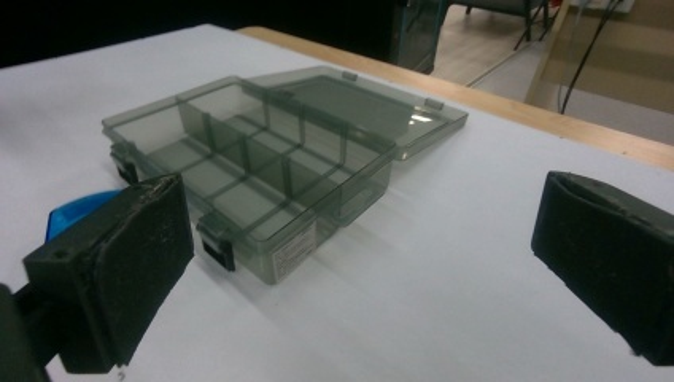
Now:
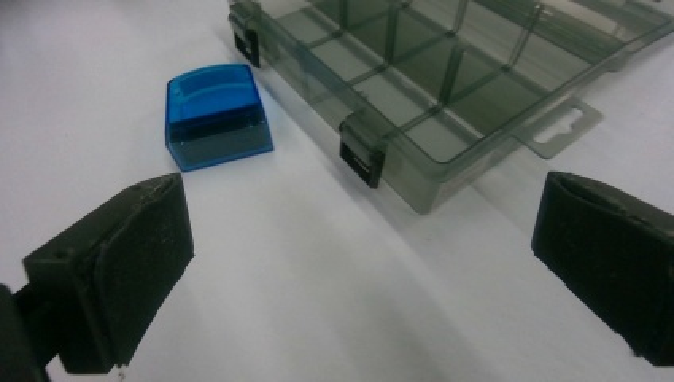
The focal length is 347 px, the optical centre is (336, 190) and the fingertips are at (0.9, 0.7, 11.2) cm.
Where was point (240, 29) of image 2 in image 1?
[120, 162]
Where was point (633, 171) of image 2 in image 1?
[428, 225]
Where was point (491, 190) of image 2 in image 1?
[328, 258]
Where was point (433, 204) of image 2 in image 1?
[275, 275]
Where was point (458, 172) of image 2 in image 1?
[283, 245]
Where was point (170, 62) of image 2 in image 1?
[56, 194]
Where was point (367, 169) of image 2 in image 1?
[219, 257]
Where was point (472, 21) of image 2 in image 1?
[311, 135]
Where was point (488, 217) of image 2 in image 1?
[325, 279]
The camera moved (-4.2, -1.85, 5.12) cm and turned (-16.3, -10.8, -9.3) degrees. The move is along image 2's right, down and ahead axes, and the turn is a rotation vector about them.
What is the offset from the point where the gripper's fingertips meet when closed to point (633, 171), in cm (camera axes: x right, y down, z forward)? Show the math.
Same point in image 1: (428, 225)
Lens distortion: small
Without the rotation = (428, 225) rotated by (16.3, 10.8, 9.3) degrees = (504, 146)
Shift in x = 504 − 633 = -129 px
Pixels from centre = 504 − 336 = 168 px
Depth = (focal length × move right − pixels from centre × move ahead) ÷ shift = (347 × (-4.2) − 168 × 5.12) ÷ (-129) = (-1457.4 − 860.16) ÷ (-129) = -2317.56 ÷ (-129) = 18.0 cm
Right of the camera ≈ 15.6 cm
Down from the camera ≈ -1.0 cm
Offset = (right, down, depth) − fingertips = (15.6, -1.0, 18.0) − (0.9, 0.7, 11.2) = (14.7, -1.7, 6.8) cm
Between the fingers? no
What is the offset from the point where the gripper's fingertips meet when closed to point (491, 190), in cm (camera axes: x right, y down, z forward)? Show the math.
Same point in image 1: (328, 258)
Lens distortion: small
Without the rotation = (328, 258) rotated by (16.3, 10.8, 9.3) degrees = (391, 162)
Shift in x = 391 − 491 = -100 px
Pixels from centre = 391 − 336 = 55 px
Depth = (focal length × move right − pixels from centre × move ahead) ÷ shift = (347 × (-4.2) − 55 × 5.12) ÷ (-100) = (-1457.4 − 281.6) ÷ (-100) = -1739 ÷ (-100) = 17.4 cm
Right of the camera = (x − centre x) × depth ÷ focal length = (491 − 336) × 17.4 ÷ 347 = 7.8 cm
Down from the camera = (y − centre y) × depth ÷ focal length = (190 − 190) × 17.4 ÷ 347 = 0.0 cm
Offset = (right, down, depth) − fingertips = (7.8, 0.0, 17.4) − (0.9, 0.7, 11.2) = (6.9, -0.7, 6.2) cm
Between the fingers? no
